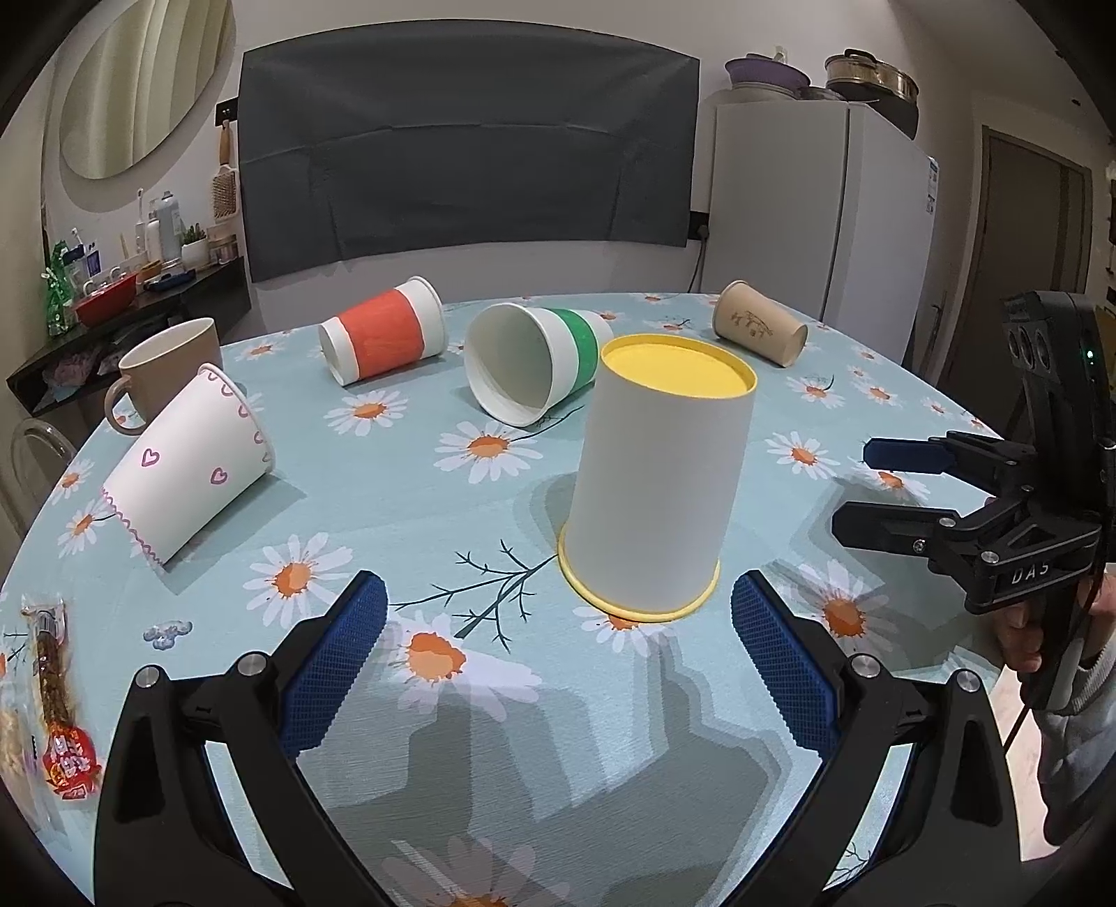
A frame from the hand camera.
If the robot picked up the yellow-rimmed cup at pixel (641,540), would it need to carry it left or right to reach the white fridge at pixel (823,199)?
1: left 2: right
2: right

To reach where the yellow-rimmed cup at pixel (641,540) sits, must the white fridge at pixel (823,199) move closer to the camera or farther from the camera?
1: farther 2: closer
2: closer

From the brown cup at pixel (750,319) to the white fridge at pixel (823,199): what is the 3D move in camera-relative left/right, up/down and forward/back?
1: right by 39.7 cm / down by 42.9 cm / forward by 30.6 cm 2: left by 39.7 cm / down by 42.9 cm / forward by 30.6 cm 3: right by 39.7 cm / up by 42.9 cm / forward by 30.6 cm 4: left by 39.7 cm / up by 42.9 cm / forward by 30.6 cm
3: right by 39.7 cm / up by 42.9 cm / forward by 30.6 cm

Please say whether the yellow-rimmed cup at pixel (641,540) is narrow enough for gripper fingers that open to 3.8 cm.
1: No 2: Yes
1: No

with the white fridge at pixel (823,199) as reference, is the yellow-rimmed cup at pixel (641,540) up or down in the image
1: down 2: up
1: down

